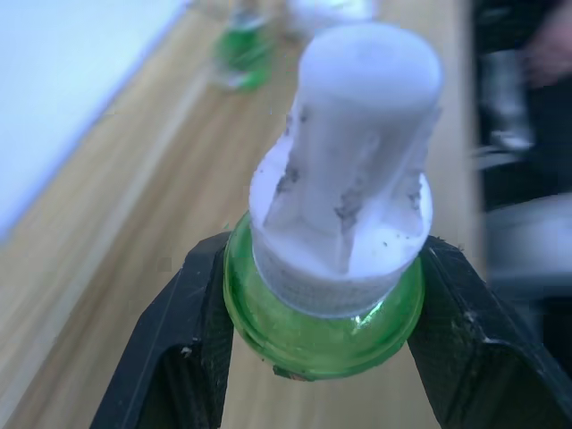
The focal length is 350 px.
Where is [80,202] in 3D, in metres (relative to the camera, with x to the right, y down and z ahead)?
(-0.130, -0.006, 0.225)

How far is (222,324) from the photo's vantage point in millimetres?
70

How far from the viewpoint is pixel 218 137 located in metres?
0.266

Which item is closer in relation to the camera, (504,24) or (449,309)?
(449,309)

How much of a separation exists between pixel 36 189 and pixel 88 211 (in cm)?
3.8

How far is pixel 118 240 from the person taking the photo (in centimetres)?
21.4

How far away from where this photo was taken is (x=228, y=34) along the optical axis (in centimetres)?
25.3

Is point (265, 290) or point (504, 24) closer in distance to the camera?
point (265, 290)

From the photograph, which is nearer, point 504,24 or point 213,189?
point 213,189

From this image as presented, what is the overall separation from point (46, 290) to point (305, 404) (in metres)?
0.154

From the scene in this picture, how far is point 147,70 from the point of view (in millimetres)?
296

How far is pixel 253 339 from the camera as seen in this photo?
2.64 inches

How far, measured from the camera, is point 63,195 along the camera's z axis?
22.6 centimetres

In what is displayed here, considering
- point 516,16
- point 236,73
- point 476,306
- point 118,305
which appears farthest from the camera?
point 516,16

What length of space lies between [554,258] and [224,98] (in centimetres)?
32.3

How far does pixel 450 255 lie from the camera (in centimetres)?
7.4

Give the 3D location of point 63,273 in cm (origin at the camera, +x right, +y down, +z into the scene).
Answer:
(-12.6, 3.6, 20.0)

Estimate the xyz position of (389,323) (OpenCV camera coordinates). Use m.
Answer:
(0.020, 0.022, 0.067)

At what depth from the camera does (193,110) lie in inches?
10.91

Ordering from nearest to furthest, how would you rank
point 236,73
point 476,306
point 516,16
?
point 476,306 < point 236,73 < point 516,16

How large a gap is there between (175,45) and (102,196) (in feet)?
0.544
